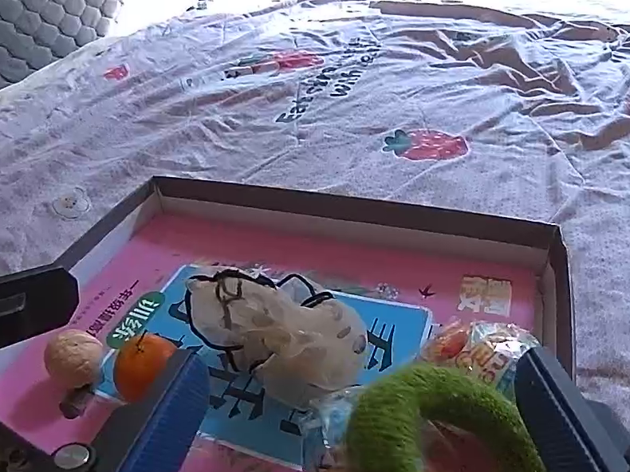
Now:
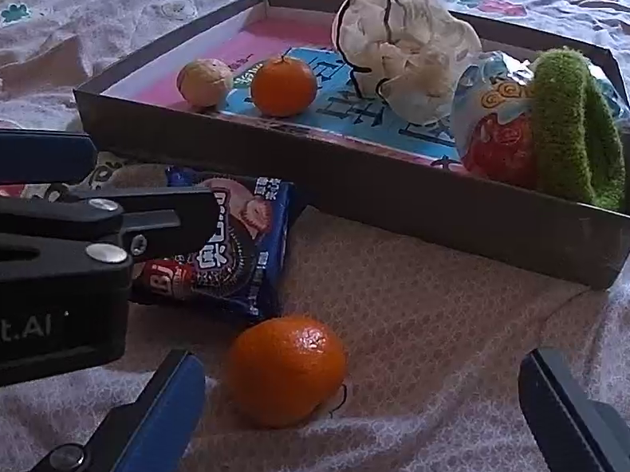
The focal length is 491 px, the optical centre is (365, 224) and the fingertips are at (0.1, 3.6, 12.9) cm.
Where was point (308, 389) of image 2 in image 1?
out of view
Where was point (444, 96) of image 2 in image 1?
[325, 388]
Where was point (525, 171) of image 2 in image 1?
out of view
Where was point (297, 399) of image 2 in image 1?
out of view
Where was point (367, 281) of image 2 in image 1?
out of view
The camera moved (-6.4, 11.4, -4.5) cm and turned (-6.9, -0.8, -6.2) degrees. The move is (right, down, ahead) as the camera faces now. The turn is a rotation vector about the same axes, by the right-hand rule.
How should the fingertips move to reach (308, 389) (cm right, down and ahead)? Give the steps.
Match in image 1: out of view, so can't triangulate
Depth by eye ≈ 14.2 cm
Right of the camera ≈ -1.7 cm
Down from the camera ≈ 5.0 cm
From the fingertips = (right, down, depth) - fingertips = (-1.7, 5.0, 14.2) - (0.1, 3.6, 12.9) = (-1.8, 1.4, 1.3) cm
If I closed now, would that point be between the fingertips? maybe
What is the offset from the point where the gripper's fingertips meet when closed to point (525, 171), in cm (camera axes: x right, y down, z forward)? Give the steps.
Match in image 1: out of view, so can't triangulate
Depth by eye ≈ 19.0 cm
Right of the camera ≈ 6.5 cm
Down from the camera ≈ -2.2 cm
From the fingertips = (right, down, depth) - fingertips = (6.5, -2.2, 19.0) - (0.1, 3.6, 12.9) = (6.4, -5.8, 6.1) cm
If I closed now, would that point be between the fingertips? no
